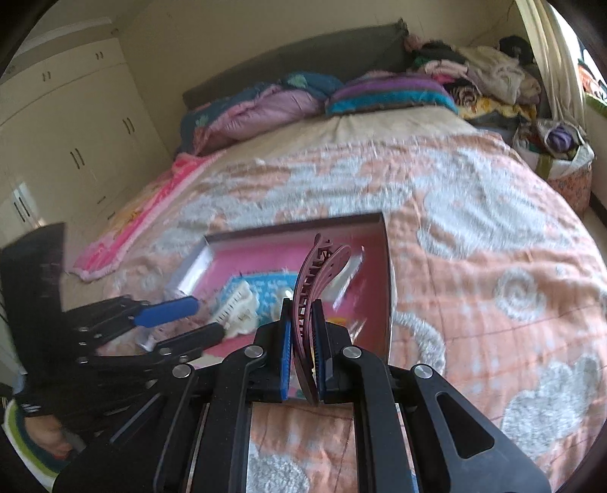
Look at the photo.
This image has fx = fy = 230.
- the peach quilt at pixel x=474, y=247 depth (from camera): 0.227 m.
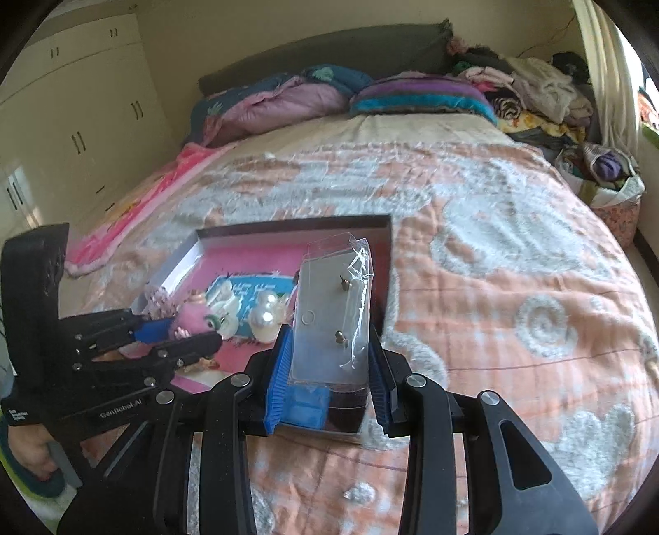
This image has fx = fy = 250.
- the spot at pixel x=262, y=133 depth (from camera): 1.144 m.
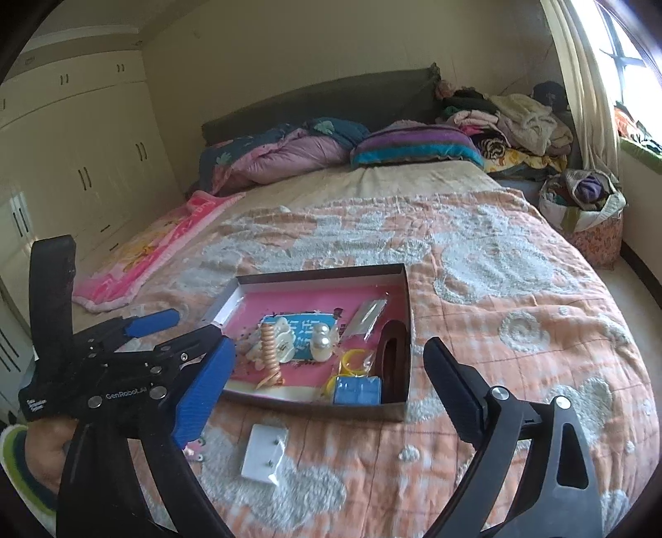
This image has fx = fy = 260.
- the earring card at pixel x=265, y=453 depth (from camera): 0.200 m.
